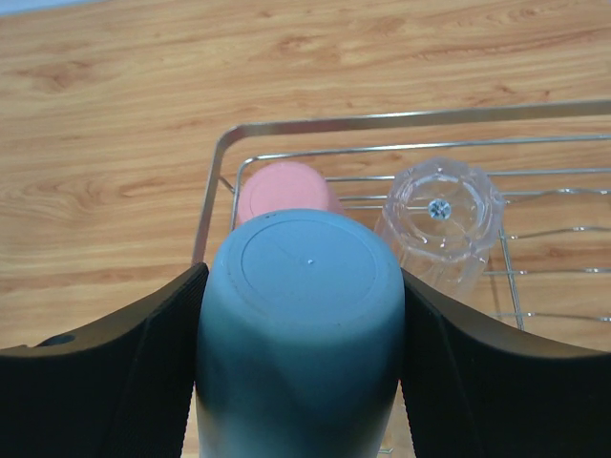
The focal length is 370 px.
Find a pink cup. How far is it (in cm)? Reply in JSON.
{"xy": [287, 185], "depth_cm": 20.6}
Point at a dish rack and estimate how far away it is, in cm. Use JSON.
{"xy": [567, 190], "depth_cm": 32.4}
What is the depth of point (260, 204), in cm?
20.3
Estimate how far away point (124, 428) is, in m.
0.078
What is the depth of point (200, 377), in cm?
10.5
